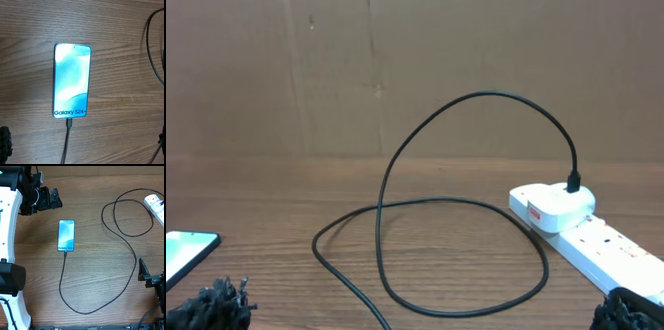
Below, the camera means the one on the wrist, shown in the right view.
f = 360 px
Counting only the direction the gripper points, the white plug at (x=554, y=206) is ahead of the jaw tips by ten inches.
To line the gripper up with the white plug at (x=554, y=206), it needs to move five inches right.
